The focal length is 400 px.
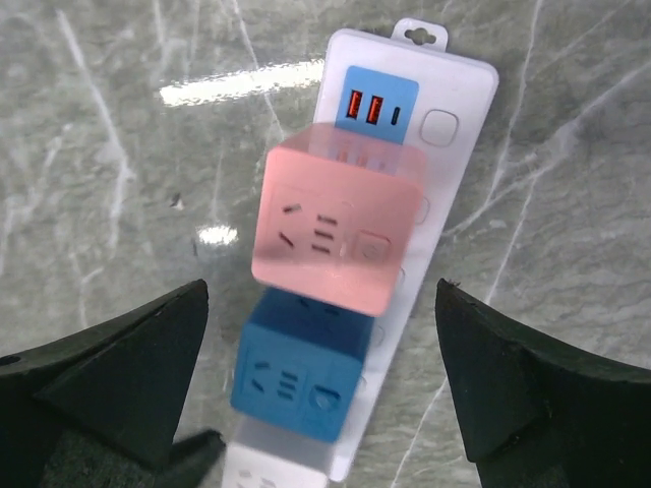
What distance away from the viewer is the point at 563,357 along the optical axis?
0.259ft

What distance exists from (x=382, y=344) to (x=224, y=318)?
0.408 feet

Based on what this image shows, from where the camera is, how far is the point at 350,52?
0.181 metres

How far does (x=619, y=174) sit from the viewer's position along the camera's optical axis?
0.671ft

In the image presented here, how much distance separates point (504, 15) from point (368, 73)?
0.237ft

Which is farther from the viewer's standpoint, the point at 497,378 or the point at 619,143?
the point at 619,143

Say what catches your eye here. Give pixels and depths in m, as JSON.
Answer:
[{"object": "socket", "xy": [453, 97], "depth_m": 0.181}]

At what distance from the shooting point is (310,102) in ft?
0.730

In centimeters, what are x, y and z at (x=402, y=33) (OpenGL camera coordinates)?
(3.5, 10.5, -19.9)

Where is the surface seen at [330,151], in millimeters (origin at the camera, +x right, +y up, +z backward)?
(-1, 34, -152)

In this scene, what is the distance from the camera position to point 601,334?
0.797 ft

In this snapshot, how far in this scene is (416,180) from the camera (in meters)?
0.142

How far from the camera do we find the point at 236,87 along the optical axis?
0.228 meters

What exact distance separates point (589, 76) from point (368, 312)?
15.6 cm

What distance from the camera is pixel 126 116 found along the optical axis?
249mm

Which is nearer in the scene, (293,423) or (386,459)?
(293,423)

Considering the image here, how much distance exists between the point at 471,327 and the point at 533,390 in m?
0.034

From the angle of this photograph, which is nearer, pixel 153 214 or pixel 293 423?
pixel 293 423
